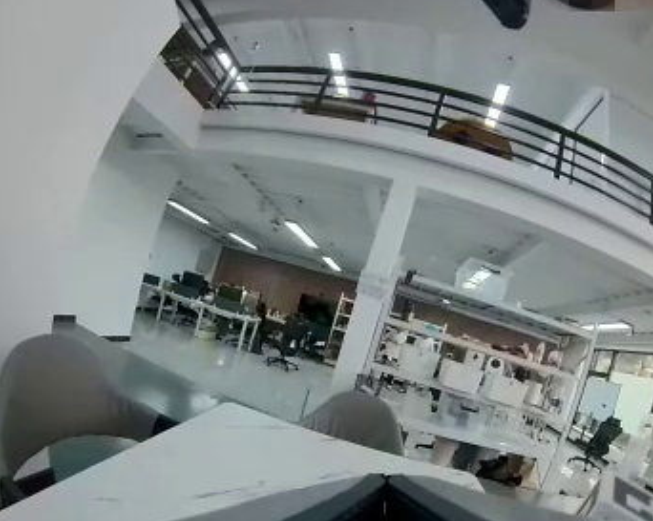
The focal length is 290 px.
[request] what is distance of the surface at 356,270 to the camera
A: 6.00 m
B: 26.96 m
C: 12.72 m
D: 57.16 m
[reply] A
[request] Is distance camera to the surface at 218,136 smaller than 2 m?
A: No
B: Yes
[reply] A
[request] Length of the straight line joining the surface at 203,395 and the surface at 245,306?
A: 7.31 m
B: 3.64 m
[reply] B
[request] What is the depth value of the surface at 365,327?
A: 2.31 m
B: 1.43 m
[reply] A
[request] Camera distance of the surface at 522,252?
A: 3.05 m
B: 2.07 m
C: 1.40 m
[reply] A
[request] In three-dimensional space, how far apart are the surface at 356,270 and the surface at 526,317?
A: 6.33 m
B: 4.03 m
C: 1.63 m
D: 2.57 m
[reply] B
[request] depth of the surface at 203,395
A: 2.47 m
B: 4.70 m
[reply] A
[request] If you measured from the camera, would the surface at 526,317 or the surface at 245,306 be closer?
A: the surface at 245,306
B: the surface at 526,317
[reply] B
